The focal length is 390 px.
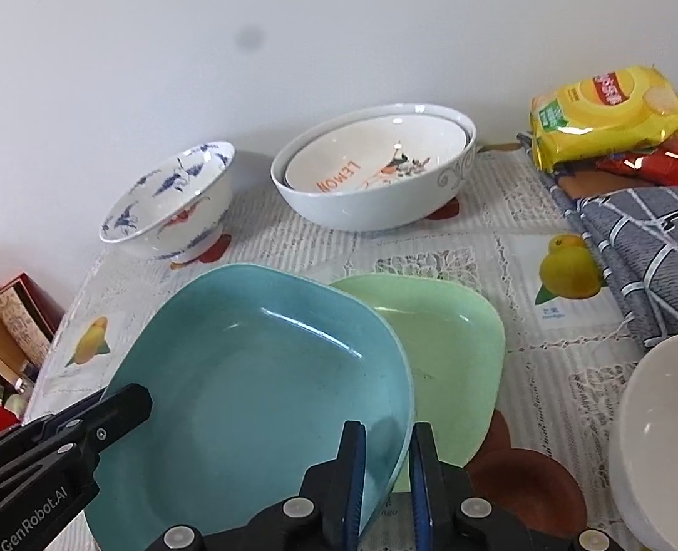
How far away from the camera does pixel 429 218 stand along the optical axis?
1.159ft

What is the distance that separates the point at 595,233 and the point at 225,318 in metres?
0.263

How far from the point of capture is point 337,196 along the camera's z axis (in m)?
0.291

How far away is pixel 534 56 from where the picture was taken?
36.6cm

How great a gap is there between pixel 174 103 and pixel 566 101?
1.497 ft

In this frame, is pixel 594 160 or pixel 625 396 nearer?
pixel 625 396

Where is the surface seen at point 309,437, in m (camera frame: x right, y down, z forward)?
(-0.012, 0.060, 0.136)

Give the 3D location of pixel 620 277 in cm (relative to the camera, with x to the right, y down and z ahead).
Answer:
(19.3, -0.6, 21.6)

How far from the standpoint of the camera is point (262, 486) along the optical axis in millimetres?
131

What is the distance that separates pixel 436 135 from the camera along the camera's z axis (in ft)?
1.253

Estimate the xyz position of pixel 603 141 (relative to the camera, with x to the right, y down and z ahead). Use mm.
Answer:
(242, -140, 288)

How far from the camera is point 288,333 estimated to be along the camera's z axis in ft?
0.555

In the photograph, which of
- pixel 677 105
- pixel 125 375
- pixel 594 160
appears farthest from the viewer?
pixel 594 160

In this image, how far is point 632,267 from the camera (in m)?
0.203

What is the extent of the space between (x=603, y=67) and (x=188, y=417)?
0.553m

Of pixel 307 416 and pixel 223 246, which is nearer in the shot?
pixel 307 416

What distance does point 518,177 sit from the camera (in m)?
0.369

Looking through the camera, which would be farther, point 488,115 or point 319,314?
point 488,115

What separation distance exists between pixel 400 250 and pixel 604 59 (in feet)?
1.236

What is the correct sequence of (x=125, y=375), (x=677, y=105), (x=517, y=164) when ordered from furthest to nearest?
(x=517, y=164), (x=677, y=105), (x=125, y=375)

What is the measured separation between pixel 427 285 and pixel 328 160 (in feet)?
0.729

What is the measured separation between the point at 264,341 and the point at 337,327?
3.8cm

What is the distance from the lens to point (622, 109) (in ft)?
0.885
